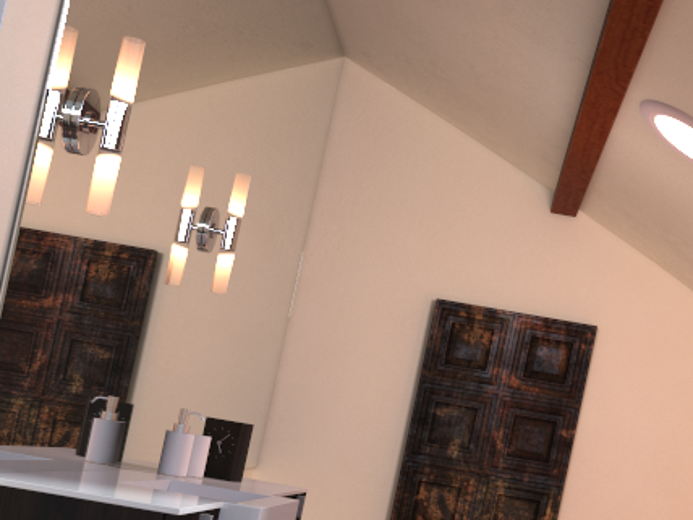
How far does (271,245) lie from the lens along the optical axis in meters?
5.03

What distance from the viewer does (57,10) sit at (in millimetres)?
2606

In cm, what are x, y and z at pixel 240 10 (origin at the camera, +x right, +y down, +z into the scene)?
(-27, -64, 393)

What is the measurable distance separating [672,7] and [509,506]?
9.06ft

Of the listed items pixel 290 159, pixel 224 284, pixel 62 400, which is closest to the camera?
pixel 62 400

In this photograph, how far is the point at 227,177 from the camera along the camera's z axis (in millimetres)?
4133

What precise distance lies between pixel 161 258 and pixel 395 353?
2.27 meters

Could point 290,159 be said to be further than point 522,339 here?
No

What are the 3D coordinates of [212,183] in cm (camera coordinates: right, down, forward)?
(-35, -20, 396)

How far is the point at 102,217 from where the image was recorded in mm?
3019

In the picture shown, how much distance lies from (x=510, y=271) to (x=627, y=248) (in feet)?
1.55

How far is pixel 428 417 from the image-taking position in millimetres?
5595

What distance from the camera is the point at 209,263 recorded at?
4104mm

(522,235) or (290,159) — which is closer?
(290,159)

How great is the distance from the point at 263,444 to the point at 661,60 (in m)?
2.70

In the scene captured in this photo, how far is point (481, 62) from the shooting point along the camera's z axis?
15.3ft

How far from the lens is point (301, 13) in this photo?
4814mm

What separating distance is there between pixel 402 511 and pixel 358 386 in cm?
53

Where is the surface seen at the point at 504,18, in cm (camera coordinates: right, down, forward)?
(44, -67, 409)

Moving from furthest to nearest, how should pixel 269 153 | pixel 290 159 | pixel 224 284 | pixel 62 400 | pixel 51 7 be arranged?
pixel 290 159
pixel 269 153
pixel 224 284
pixel 62 400
pixel 51 7

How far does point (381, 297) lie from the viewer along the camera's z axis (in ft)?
18.8

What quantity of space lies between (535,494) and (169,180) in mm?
2564

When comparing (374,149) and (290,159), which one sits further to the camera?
(374,149)
